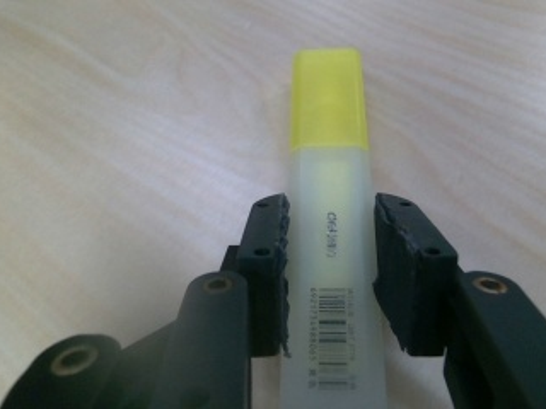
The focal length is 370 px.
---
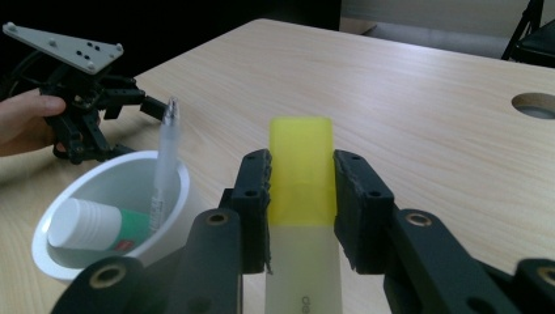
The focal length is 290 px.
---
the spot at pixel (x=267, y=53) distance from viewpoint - 0.506 metres
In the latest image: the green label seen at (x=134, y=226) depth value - 0.171 metres
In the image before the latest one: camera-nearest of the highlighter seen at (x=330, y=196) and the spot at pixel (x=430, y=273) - the spot at pixel (x=430, y=273)
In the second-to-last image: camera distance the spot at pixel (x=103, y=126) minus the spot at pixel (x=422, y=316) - 0.068 metres
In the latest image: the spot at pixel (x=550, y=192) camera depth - 0.223 metres
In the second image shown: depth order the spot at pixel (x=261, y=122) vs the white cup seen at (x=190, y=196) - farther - the spot at pixel (x=261, y=122)
